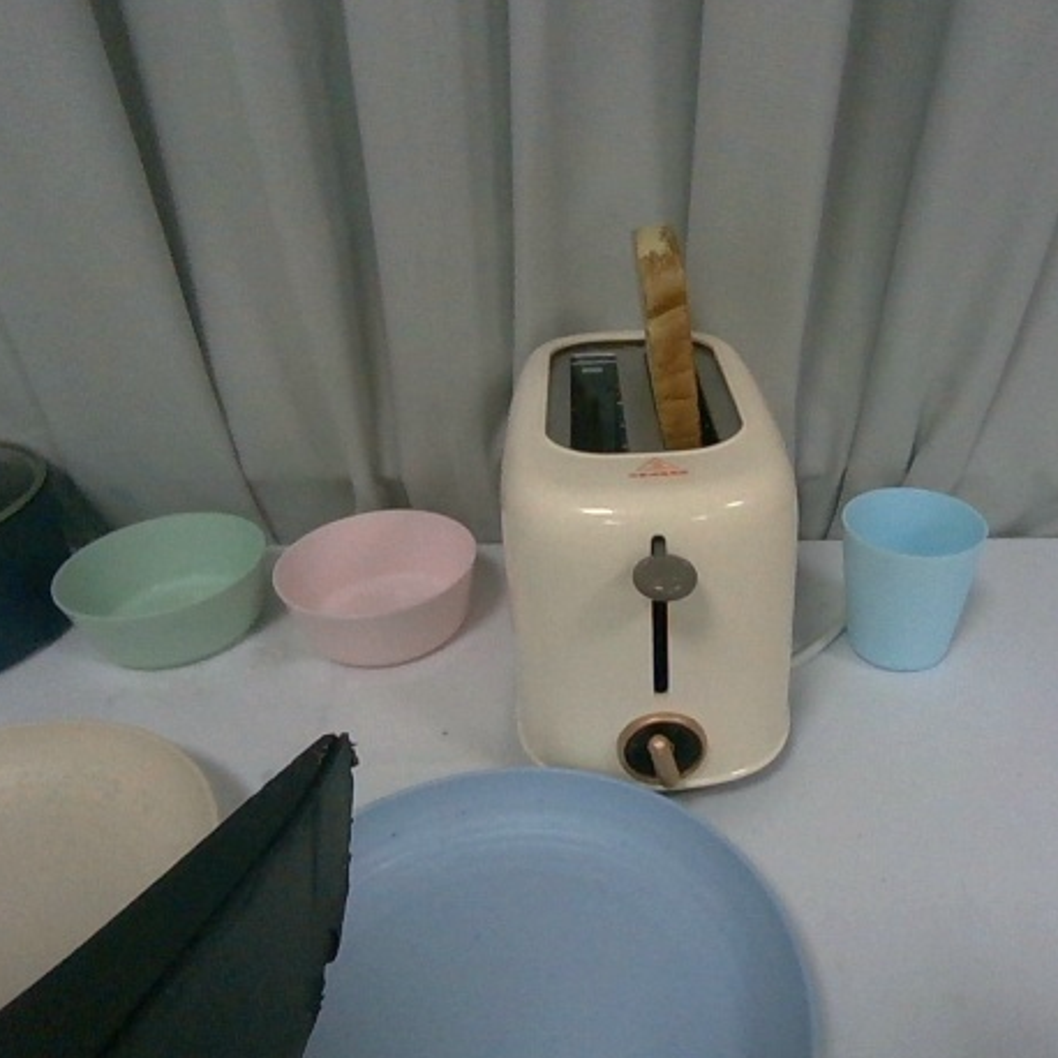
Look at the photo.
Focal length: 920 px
Operator: If the goal is to get the cream-beige plate @ 19,832 farther from the photo's vertical midline, should I tap its left or right side?
A: left
B: right
Robot: B
Operator: Suppose someone pokes the cream-beige plate @ 19,832 so it slides left in the picture; does it go away from the centre or toward the centre of the frame?
A: away from the centre
B: toward the centre
Robot: A
